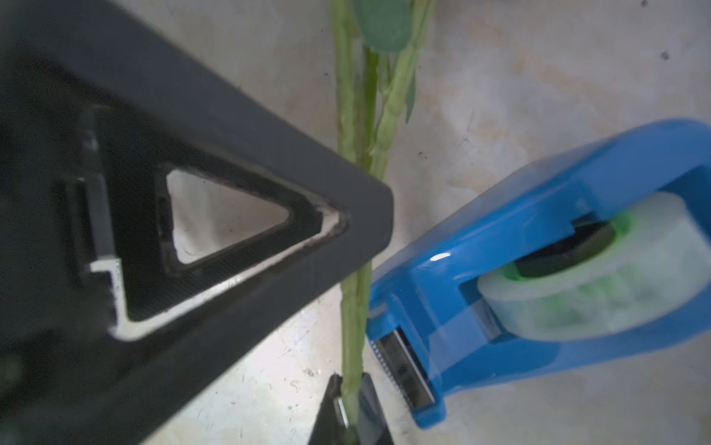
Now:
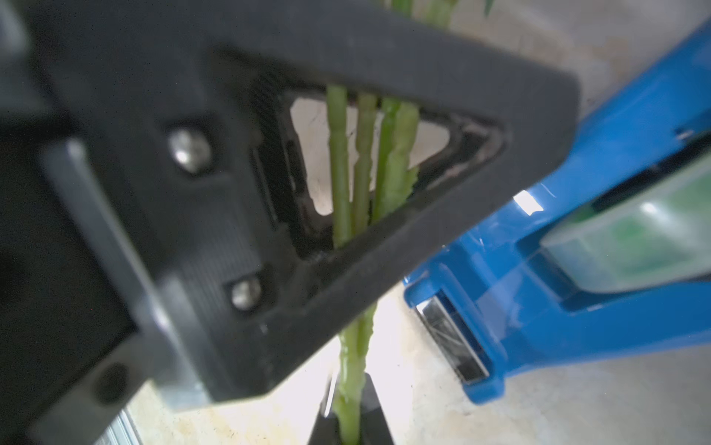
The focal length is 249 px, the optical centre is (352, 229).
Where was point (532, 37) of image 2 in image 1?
[480, 115]
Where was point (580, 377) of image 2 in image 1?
[493, 391]
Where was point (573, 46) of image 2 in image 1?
[506, 130]
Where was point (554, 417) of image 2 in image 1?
[473, 427]
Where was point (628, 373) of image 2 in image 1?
[524, 384]
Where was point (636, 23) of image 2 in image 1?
[543, 127]
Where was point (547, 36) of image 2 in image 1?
[490, 117]
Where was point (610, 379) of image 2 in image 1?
[512, 391]
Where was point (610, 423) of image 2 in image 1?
[510, 426]
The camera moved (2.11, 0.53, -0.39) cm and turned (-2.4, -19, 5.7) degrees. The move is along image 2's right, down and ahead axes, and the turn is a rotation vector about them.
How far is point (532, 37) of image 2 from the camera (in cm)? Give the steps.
Match in image 1: (480, 115)
Lens distortion: small, but non-square pixels can throw off triangulation
Depth by eye: about 9.2 cm
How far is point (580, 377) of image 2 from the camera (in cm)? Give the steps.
Match in image 1: (493, 391)
Lens distortion: small, but non-square pixels can throw off triangulation
Depth by eye: about 9.5 cm
